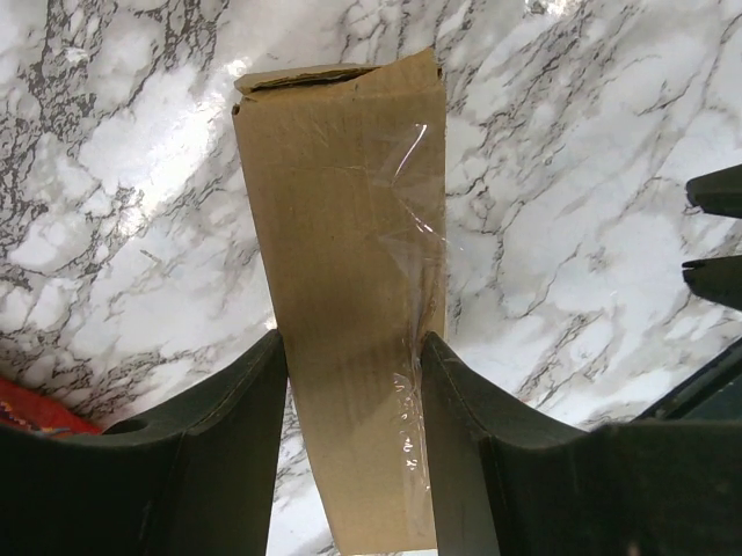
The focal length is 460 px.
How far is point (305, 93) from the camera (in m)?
0.10
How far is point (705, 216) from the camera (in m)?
0.27
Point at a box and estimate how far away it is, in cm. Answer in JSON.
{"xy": [341, 144], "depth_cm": 10.8}
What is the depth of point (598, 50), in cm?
21.3
